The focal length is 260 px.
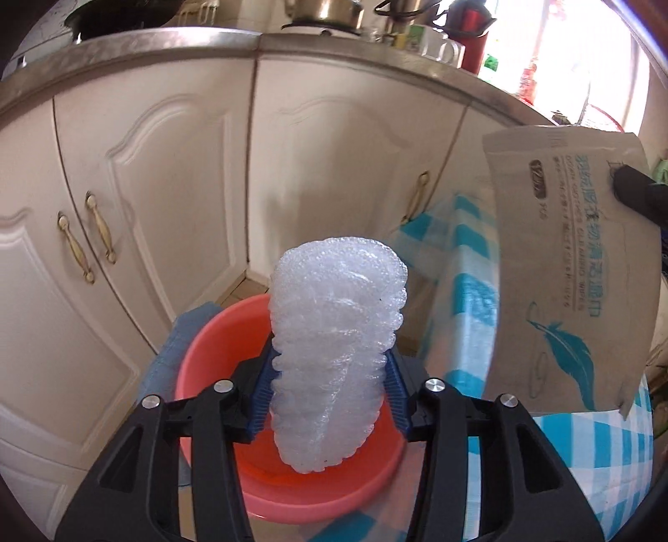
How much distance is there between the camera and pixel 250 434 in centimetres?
6.2

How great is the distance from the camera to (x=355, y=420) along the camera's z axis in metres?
0.097

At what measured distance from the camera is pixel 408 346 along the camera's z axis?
29.39 inches

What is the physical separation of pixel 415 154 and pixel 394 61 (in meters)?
0.180

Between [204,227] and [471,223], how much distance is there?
0.526 meters

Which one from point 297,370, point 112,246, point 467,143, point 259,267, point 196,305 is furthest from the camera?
point 259,267

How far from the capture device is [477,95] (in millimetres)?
286

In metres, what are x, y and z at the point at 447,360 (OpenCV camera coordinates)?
(0.086, 0.064, 0.166)

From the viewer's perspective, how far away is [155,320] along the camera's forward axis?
462 millimetres

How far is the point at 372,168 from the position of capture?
466mm

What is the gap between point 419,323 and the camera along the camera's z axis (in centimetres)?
68.2

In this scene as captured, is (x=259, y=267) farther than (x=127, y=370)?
Yes

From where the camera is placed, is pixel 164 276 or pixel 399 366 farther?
pixel 164 276

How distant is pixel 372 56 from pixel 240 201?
465 mm

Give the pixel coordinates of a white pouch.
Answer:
(564, 272)

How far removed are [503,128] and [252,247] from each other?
709 millimetres

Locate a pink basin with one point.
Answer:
(293, 491)

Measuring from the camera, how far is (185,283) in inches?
20.97

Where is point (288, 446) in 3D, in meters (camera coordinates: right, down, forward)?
(-0.019, 0.078, 0.095)

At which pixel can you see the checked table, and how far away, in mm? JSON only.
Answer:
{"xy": [471, 292], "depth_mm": 212}
